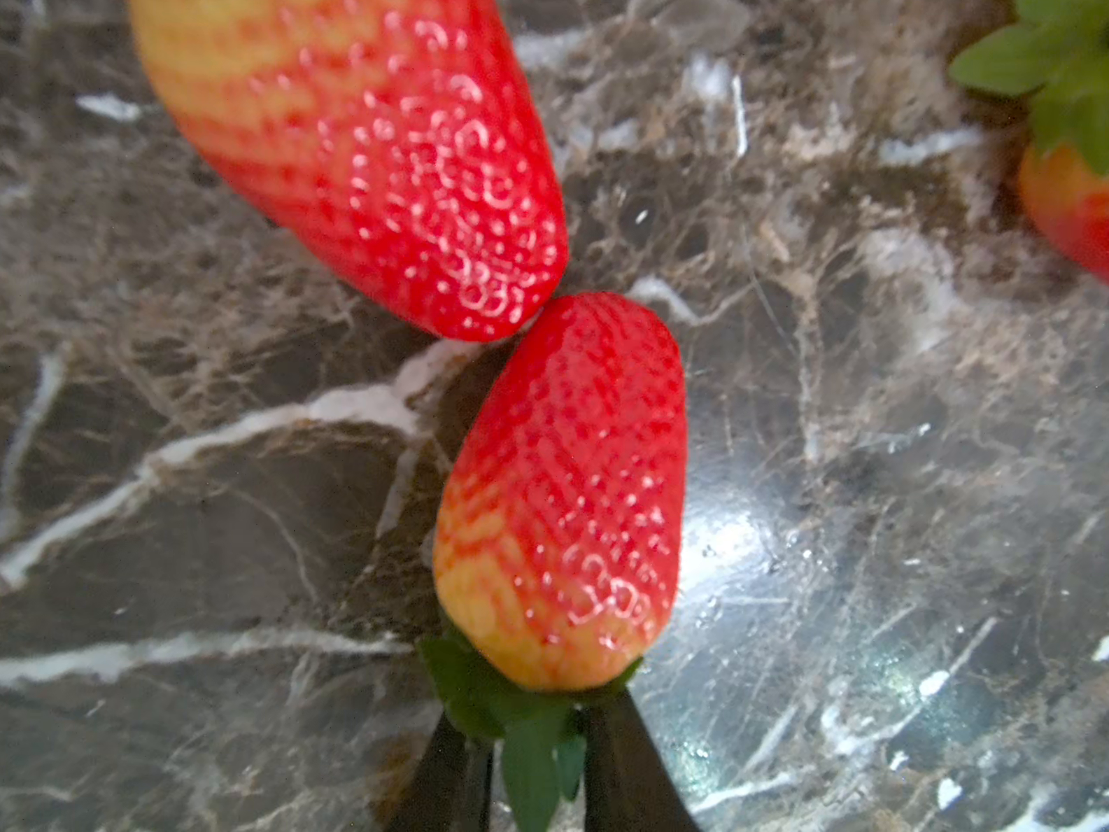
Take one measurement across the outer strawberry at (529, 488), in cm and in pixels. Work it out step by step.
True span ≈ 3.7 cm
Opposite edges: (447, 483), (682, 500)
Apparent span = sqrt((682 - 447)^2 + (500 - 483)^2) = 236 px
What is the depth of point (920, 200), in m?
0.10
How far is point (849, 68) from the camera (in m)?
0.09
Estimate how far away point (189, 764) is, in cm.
9.2
